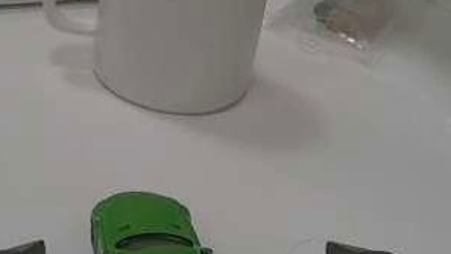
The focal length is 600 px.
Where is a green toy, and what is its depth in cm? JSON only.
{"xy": [151, 253], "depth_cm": 19.3}
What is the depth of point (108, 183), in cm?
26.0
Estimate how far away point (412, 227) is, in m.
0.267
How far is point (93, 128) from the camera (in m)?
0.293
